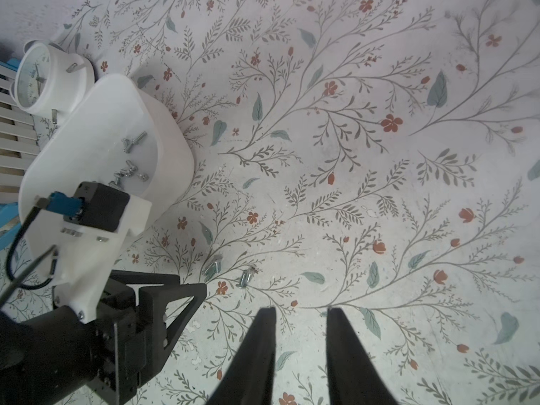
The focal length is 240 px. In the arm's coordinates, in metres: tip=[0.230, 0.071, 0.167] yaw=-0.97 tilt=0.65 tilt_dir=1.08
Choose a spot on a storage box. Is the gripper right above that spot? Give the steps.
Storage box: at (108, 117)
Going straight down, the gripper lands at: (353, 256)
Offset right in the image ≈ -0.323 m
Offset up in the image ≈ 0.162 m
Image right, in the arm's axes = (cos(yaw), sin(yaw)) = (cos(-0.97), sin(-0.97)) = (0.565, -0.825)
Image up, in the arm's axes = (-sin(yaw), cos(yaw)) = (0.825, 0.565)
Move = offset right · image right + offset up · image up = -0.323 · (0.565, -0.825) + 0.162 · (0.825, 0.565) = (-0.049, 0.358) m
Target = tip + move = (0.230, 0.071) + (-0.049, 0.358) = (0.181, 0.429) m
Length of the move = √((-0.049)² + 0.358²) = 0.361 m
Lined up (within 0.02 m)? 0.361 ≥ 0.02, so no
